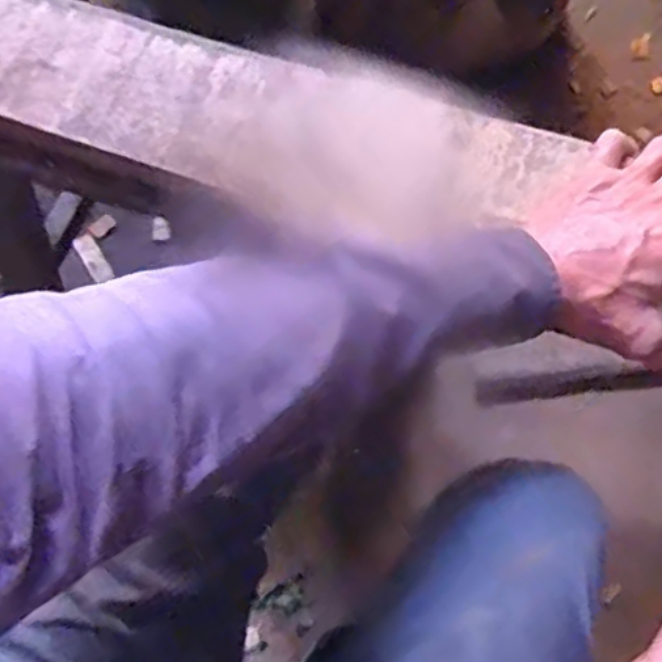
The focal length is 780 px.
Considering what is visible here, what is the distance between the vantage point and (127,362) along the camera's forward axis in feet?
0.996

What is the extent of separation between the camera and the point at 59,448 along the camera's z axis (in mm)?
290

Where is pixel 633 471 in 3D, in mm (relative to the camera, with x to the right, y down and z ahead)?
(357, 165, 888)

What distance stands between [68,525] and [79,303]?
0.270ft

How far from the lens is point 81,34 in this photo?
1.804 ft

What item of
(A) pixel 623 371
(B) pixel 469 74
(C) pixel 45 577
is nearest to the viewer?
(C) pixel 45 577

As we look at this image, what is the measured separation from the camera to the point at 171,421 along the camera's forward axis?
314 millimetres

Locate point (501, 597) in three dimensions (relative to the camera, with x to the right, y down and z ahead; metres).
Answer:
(0.096, 0.148, 0.432)

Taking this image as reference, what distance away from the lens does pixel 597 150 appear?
457 millimetres

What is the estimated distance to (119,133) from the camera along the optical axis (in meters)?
0.525

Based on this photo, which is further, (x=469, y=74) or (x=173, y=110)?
(x=469, y=74)

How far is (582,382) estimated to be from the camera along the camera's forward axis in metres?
0.904

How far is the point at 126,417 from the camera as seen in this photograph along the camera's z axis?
305mm

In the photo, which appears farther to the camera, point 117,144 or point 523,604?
point 117,144

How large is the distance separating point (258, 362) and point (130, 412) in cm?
5.2

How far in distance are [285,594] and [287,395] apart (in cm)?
62.4

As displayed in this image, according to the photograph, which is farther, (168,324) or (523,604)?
(523,604)

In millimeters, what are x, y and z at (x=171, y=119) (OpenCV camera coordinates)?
(-102, -138, 516)

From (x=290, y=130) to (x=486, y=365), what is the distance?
0.464 metres

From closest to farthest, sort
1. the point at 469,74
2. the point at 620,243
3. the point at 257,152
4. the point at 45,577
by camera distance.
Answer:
the point at 45,577 → the point at 620,243 → the point at 257,152 → the point at 469,74

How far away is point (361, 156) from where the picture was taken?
50.0cm

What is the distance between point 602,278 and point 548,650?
0.677ft

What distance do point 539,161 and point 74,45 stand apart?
1.067ft
